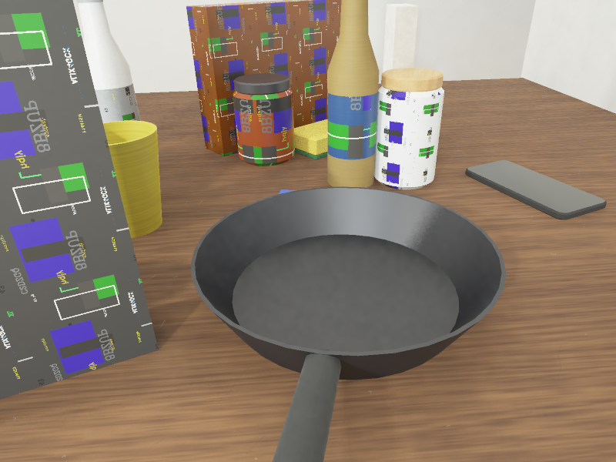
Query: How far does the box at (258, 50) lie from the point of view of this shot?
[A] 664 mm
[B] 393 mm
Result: [A]
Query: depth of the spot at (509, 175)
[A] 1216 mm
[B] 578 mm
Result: [B]
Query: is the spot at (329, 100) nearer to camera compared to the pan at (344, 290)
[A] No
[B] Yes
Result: [A]
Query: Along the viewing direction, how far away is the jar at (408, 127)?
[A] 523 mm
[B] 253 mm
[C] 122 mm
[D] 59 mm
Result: [A]
